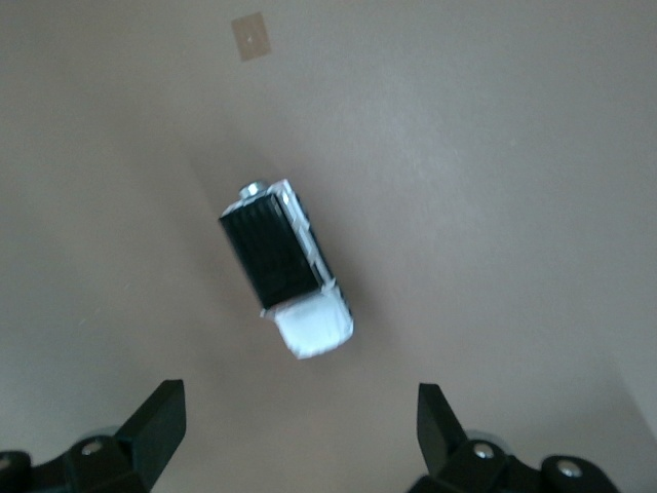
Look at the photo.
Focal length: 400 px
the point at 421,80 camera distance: 284 mm
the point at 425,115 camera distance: 287 mm
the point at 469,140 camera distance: 289 mm
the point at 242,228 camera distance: 251 mm
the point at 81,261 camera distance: 318 mm
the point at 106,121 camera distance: 300 mm
